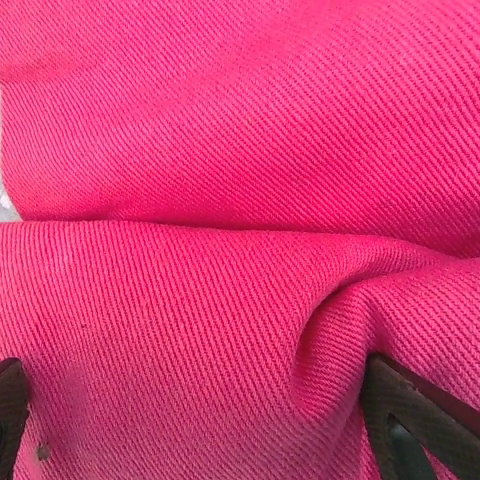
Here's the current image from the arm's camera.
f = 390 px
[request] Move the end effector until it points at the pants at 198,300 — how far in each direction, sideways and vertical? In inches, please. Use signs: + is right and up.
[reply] 0.0, 0.6
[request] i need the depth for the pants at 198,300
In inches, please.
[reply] 3.9
